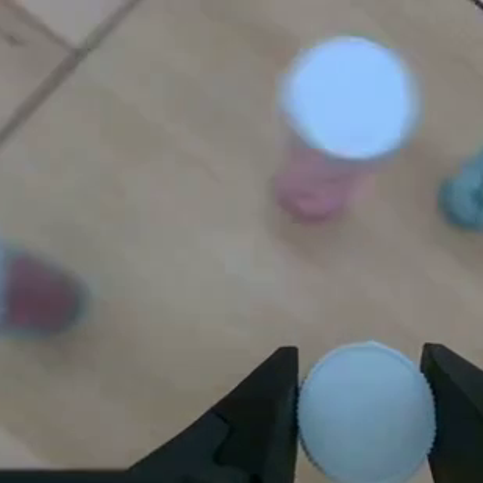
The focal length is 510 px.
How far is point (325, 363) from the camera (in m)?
0.10
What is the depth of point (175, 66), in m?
0.16
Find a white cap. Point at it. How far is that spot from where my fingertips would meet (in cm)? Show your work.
Where the fingertips would meet: pixel (357, 370), depth: about 10.9 cm
White cap: pixel (347, 93), depth: about 10.4 cm
Ahead = object depth - fingertip depth = 10.4 - 10.9 = -0.5 cm
Right of the fingertips: about -0.2 cm
Down from the fingertips: about -5.8 cm
Total distance = sqrt(ahead^2 + right^2 + down^2) = sqrt((-0.5)^2 + (-0.2)^2 + (-5.8)^2) = 5.8 cm
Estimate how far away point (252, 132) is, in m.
0.16
